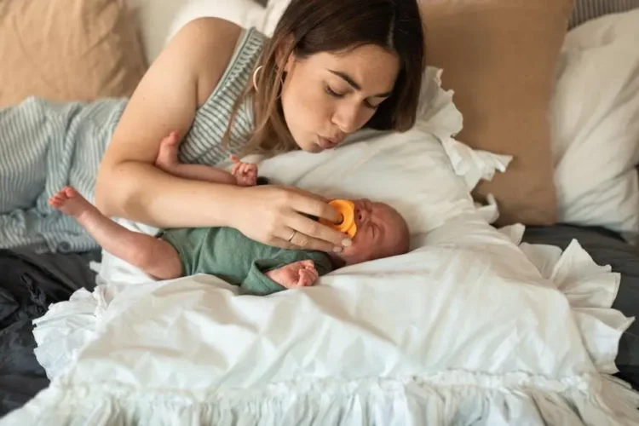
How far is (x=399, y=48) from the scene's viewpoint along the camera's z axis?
42.1 inches

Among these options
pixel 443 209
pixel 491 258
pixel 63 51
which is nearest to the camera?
pixel 491 258

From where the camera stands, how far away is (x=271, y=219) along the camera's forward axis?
99 centimetres

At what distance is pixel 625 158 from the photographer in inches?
53.5

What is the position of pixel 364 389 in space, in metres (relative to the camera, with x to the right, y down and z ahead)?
(0.06, 0.25, 0.87)

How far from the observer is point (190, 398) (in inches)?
32.5

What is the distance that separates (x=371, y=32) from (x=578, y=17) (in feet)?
2.73

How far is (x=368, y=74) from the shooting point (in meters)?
1.04

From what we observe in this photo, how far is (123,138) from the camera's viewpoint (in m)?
1.17

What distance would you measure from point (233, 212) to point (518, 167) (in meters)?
0.67

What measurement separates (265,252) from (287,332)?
0.75ft

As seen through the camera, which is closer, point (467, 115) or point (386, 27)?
point (386, 27)

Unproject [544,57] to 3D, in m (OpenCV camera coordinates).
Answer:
(0.50, -0.34, 1.33)

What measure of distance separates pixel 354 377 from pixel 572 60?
98 centimetres

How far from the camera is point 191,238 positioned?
1126 millimetres

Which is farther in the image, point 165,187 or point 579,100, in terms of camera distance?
point 579,100

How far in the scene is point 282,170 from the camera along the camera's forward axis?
4.09 feet

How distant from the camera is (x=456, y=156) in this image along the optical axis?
50.2 inches

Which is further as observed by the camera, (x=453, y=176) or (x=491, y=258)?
(x=453, y=176)

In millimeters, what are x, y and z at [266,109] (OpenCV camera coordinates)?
(-103, -201, 1175)

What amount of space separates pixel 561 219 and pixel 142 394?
3.36ft

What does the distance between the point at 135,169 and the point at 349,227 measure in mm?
413

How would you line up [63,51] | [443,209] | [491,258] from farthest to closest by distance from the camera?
[63,51]
[443,209]
[491,258]
